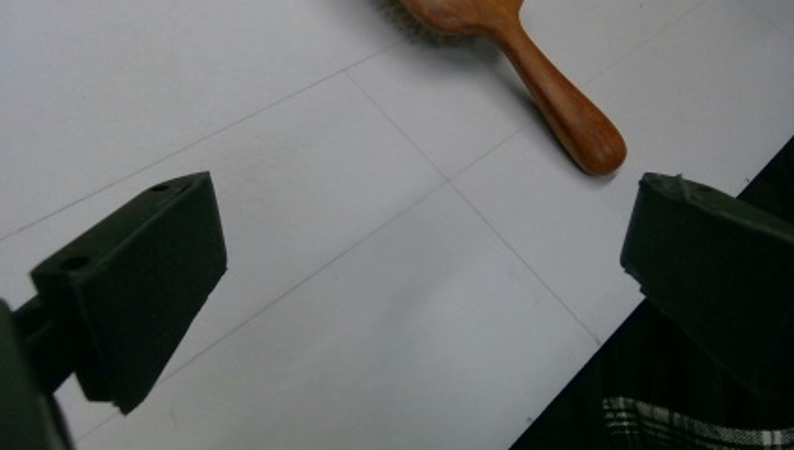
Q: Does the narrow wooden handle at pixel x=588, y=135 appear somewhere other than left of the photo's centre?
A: Yes.
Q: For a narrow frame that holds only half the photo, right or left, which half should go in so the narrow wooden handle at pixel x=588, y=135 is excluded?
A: Left.
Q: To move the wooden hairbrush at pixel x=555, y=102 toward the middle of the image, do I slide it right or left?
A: Left.
